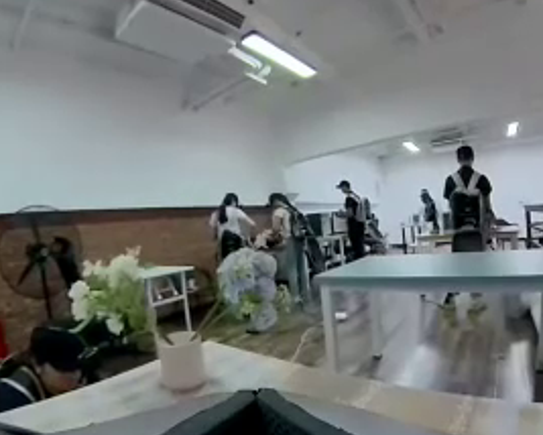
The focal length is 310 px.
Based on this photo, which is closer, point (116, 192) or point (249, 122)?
point (116, 192)

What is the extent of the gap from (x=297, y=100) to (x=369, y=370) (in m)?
4.202

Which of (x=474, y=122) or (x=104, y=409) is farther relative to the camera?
(x=474, y=122)

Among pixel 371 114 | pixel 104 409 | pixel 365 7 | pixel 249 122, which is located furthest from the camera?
pixel 249 122

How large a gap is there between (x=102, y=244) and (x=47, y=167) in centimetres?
94.1

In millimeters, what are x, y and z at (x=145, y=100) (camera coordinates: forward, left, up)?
(3373, 1475, 1410)

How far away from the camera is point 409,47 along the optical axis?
12.228ft

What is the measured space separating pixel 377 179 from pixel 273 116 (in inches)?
84.02

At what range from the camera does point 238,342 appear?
8.522 feet

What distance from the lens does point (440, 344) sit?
2008 millimetres

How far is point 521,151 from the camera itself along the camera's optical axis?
4.299 metres

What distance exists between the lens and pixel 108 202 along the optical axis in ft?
9.721

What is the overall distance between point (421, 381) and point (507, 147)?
4687 mm

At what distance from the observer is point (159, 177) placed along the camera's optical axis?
3465 mm

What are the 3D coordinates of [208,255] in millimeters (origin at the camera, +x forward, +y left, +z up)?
(3924, 823, -490)

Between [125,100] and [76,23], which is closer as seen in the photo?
[76,23]

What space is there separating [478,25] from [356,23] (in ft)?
5.147

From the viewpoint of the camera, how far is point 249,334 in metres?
2.806

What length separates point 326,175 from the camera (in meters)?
5.757

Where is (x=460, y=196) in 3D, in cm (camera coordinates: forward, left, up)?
(246.4, -164.2, 20.2)

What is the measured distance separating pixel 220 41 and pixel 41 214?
2161 mm

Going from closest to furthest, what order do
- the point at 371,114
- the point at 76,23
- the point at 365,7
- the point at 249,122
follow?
1. the point at 76,23
2. the point at 365,7
3. the point at 371,114
4. the point at 249,122

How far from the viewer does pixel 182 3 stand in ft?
6.510
